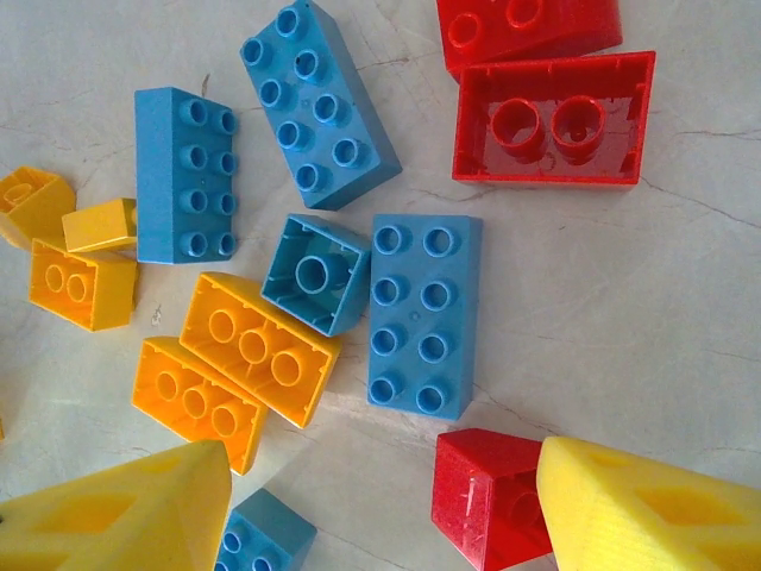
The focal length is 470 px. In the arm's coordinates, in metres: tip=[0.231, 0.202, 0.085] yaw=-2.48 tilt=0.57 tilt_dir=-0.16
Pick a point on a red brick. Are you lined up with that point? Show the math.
Red brick: pixel (488, 500)
Going straight down, the gripper lands at: (453, 391)
Gap right in the image ≈ 0.012 m
Gap up in the image ≈ -0.028 m
Image right, in the arm's axes = (cos(yaw), sin(yaw)) = (cos(-2.48), sin(-2.48)) = (-0.789, -0.614)
Image up, in the arm's axes = (-sin(yaw), cos(yaw)) = (0.614, -0.789)
Move = gap right × image right + gap up × image up = 0.012 × (-0.789, -0.614) + (-0.028) × (0.614, -0.789) = (-0.027, 0.015) m
New position = tip + move = (0.231, 0.202) + (-0.027, 0.015) = (0.204, 0.217) m
Distance to move = √((-0.027)² + 0.015²) = 0.031 m
Lined up (within 0.02 m)? 0.031 ≥ 0.02, so no
